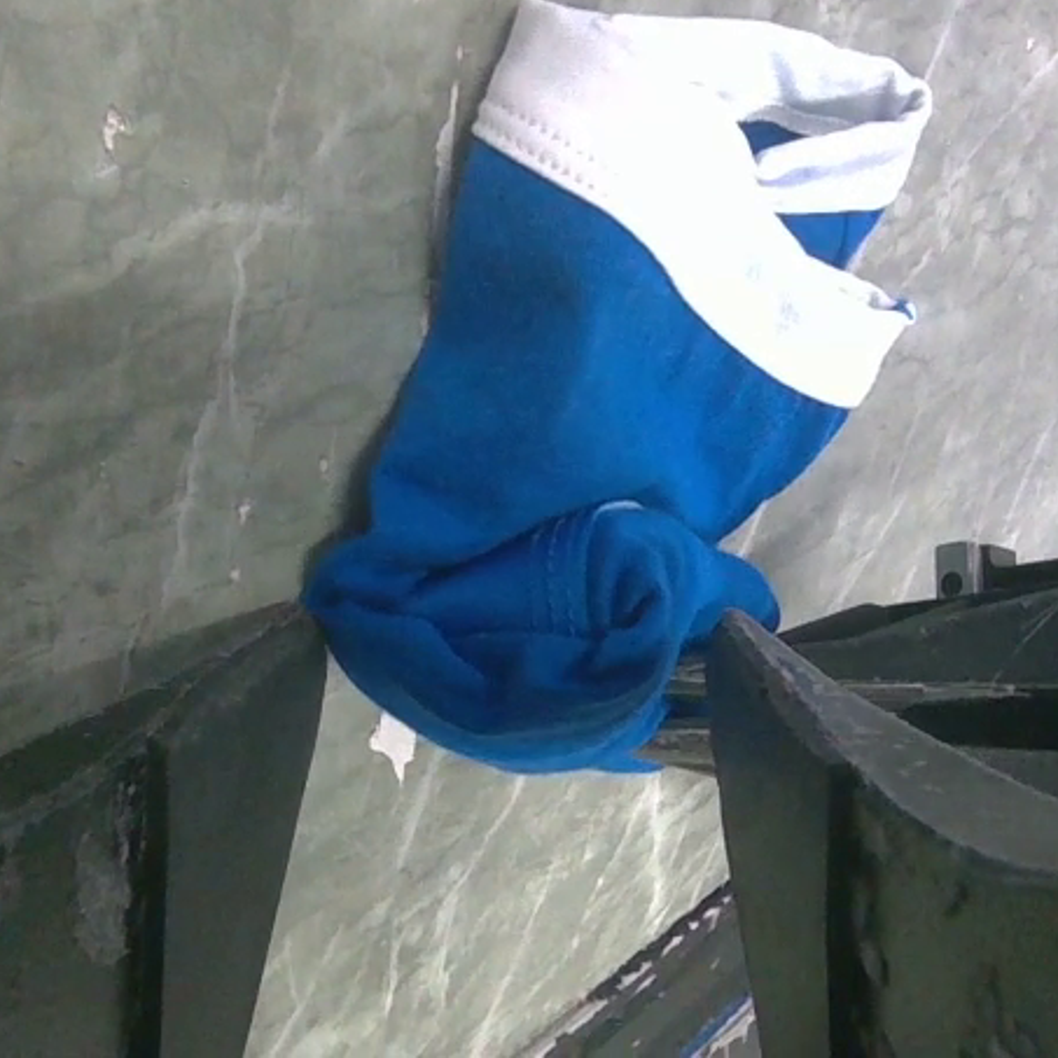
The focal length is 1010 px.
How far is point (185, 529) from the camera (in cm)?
13.2
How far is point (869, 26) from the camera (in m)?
0.214
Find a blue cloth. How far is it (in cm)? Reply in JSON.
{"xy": [594, 440], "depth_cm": 15.1}
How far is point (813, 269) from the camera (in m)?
0.159
